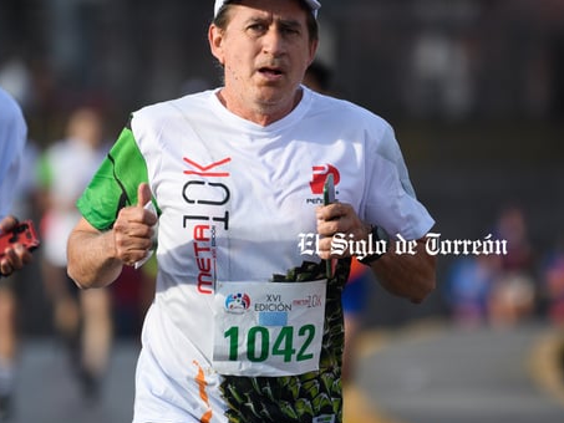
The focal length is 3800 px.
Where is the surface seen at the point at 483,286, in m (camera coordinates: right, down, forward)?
(2.67, 1.00, 50.41)

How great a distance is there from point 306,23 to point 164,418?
1.10 metres

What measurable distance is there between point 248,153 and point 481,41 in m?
42.4

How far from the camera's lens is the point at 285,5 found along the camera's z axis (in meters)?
9.71

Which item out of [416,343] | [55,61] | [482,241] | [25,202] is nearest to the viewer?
[482,241]

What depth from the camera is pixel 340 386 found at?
10208 millimetres

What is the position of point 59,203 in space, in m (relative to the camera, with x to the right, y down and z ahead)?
(-1.61, -0.06, 27.42)

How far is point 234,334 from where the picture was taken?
9738mm

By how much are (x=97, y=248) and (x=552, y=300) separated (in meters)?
41.9

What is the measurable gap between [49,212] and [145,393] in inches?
725

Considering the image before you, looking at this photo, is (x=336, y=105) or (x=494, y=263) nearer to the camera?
(x=336, y=105)

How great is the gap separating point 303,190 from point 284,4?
0.48 metres

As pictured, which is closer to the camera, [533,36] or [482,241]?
[482,241]

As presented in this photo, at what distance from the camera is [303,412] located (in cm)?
982

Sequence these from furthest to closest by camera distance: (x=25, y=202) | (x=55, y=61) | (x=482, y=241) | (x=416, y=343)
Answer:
(x=55, y=61) > (x=416, y=343) > (x=25, y=202) > (x=482, y=241)

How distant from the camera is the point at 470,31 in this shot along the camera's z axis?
51555 mm

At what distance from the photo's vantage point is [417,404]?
27237mm

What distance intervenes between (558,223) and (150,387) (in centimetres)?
4195

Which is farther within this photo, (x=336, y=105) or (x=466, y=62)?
(x=466, y=62)

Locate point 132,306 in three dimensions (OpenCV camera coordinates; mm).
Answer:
(-1216, 775, 30927)

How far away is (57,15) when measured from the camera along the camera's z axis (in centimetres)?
4670

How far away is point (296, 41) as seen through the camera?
970 cm

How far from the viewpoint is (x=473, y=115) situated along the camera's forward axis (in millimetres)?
52101
